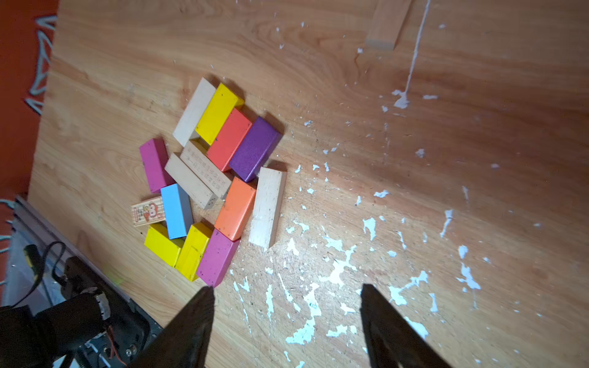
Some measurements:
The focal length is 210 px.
[request] Which way, left or right, should the plain wood block at (273, 178) be dragged across the image to reach the blue block at (175, 197)?
1. left
2. right
[reply] 1. left
[request] Is the blue block at (175, 197) wider than a width of 7 centimetres?
1. No
2. Yes
[reply] 1. No
[request] Does the plain wood block at (273, 178) measure wider than 5 centimetres?
1. No
2. Yes
[reply] 1. No
